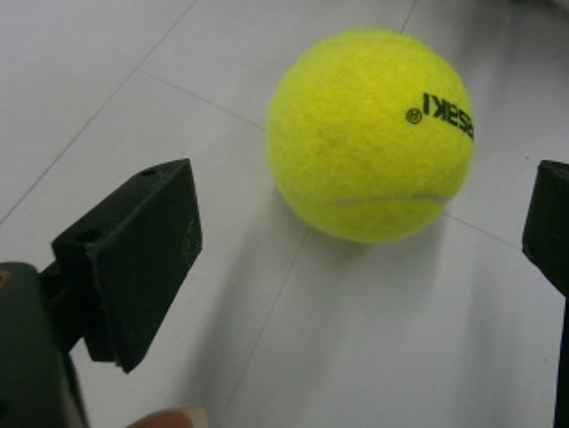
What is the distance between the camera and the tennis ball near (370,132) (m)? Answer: 0.099 meters
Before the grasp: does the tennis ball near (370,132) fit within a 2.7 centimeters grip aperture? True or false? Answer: false
